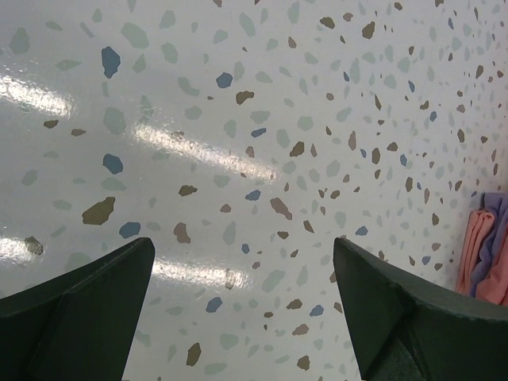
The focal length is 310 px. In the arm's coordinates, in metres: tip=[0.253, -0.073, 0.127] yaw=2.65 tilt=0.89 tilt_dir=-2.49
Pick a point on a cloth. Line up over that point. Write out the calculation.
Cloth: at (480, 224)
Spot straight below the gripper: (180, 214)
Gap right in the image ≈ 0.434 m
Gap up in the image ≈ -0.035 m
Image right, in the arm's axes = (cos(yaw), sin(yaw)) = (cos(2.65), sin(2.65)) = (-0.882, 0.472)
Image up, in the arm's axes = (-sin(yaw), cos(yaw)) = (-0.472, -0.882)
Move = gap right × image right + gap up × image up = 0.434 × (-0.882, 0.472) + (-0.035) × (-0.472, -0.882) = (-0.366, 0.236) m
Target = tip + move = (0.253, -0.073) + (-0.366, 0.236) = (-0.113, 0.163) m
Length of the move = √((-0.366)² + 0.236²) = 0.435 m
Lined up before moving (within 0.02 m)? 0.435 ≥ 0.02, so no
